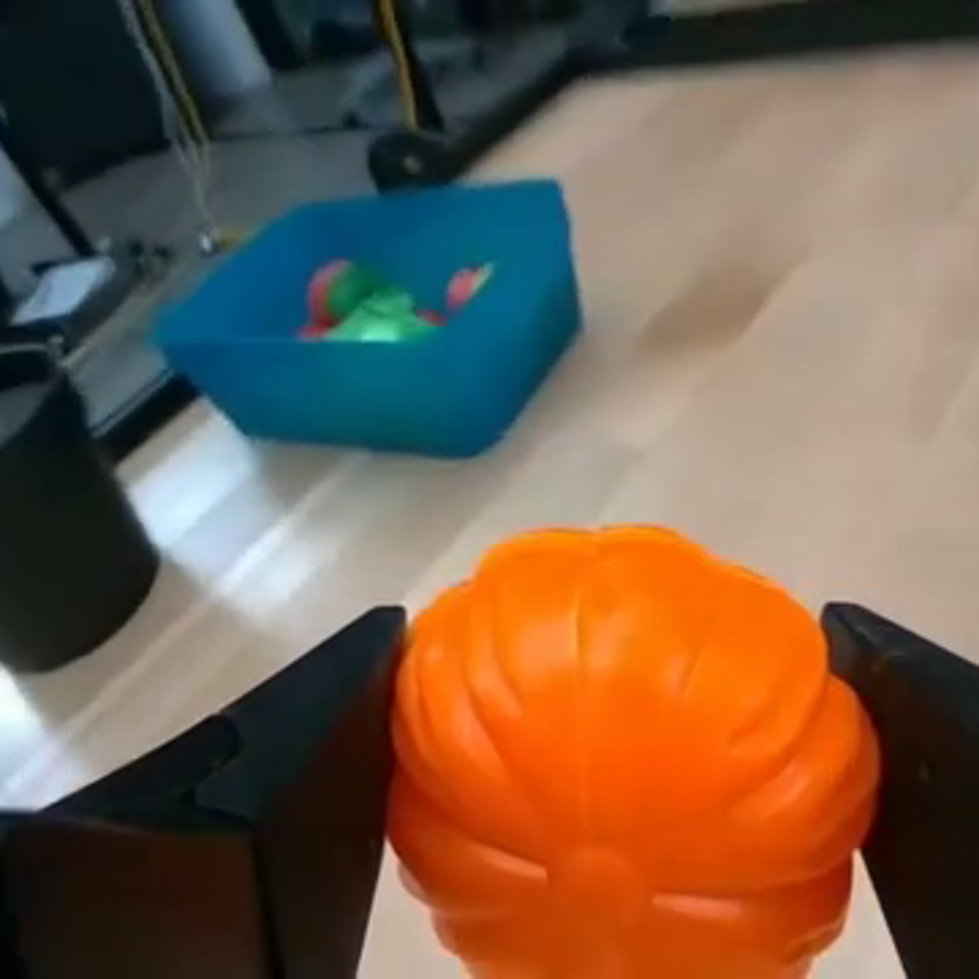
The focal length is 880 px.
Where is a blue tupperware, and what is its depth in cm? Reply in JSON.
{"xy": [428, 395], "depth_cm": 35.1}
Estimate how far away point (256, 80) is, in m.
4.29
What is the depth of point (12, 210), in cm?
349.4
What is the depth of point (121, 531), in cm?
36.1
